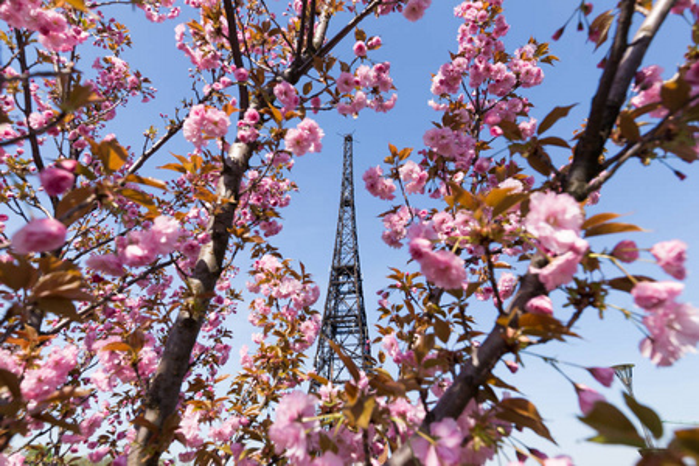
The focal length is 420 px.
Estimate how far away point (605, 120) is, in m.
0.528
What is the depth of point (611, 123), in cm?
52.9
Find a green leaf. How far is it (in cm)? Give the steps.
Position in the image: (612, 426)
Opposite edges: (589, 412), (643, 446)
Span in pixels = √((643 - 589)² + (446 - 412)²) = 64 px
Actual span ≈ 5.4 cm
Distance from the camera = focal length · actual span / span in pixels = 420 · 5.4 / 64 = 35.4 cm
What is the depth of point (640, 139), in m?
0.497
